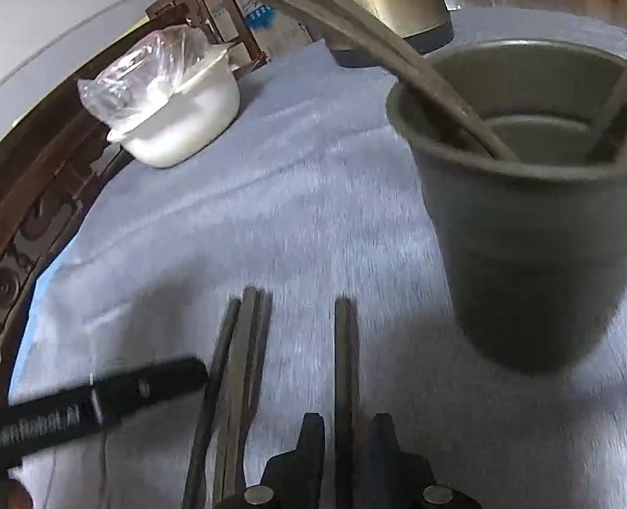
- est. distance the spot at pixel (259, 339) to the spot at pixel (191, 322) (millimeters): 61
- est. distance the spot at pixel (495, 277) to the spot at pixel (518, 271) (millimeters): 9
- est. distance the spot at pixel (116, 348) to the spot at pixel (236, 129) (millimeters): 274
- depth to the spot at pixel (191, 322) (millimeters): 226
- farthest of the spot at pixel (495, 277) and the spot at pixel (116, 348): spot at pixel (116, 348)
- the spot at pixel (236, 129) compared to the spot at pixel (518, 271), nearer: spot at pixel (518, 271)
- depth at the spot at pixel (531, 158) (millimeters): 118
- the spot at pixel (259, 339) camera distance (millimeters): 190
